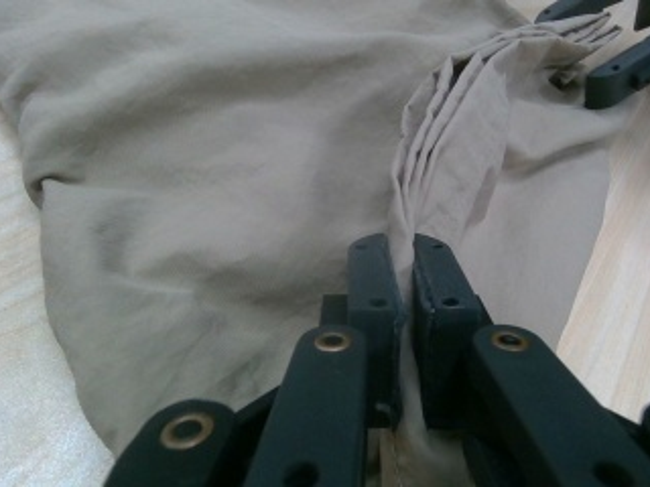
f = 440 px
Query: Please report the distance between the lens and the khaki shorts seen at <228, 173>. Answer in metres. Format: JSON
Result: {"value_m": 0.141}
Query: Please report the distance between the lens and the spot at pixel <220, 327>. Answer in metres. Format: JSON
Result: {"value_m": 0.107}
Query: Please report the distance between the lens and the spot at pixel <256, 175>. Answer in metres. Format: JSON
Result: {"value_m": 0.145}
Query: Please report the distance between the lens and the spot at pixel <573, 254>. Answer in metres. Format: JSON
Result: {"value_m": 0.189}
Query: Please report the distance between the lens and the spot at pixel <293, 141>. Answer in metres. Format: JSON
Result: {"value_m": 0.163}
Query: Please report the distance between the lens and the spot at pixel <303, 96>. Answer in metres. Format: JSON
Result: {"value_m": 0.172}
